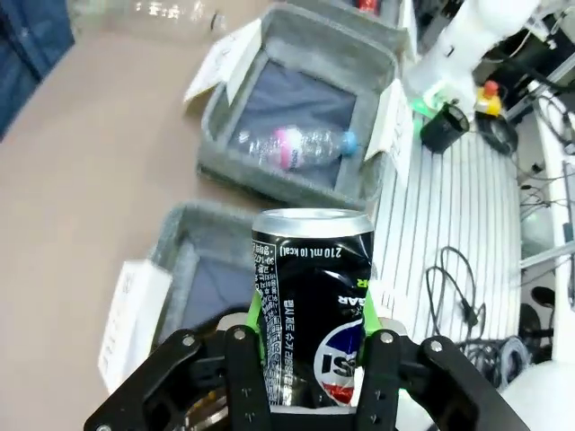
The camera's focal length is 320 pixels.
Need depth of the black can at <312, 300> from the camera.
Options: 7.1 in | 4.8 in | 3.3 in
4.8 in
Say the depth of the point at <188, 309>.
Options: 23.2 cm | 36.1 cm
36.1 cm
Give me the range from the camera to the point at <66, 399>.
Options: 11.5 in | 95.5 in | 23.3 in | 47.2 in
11.5 in
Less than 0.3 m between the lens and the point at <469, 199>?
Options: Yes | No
No
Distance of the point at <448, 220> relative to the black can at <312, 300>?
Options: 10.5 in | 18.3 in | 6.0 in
18.3 in
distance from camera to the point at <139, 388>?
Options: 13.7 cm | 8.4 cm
8.4 cm
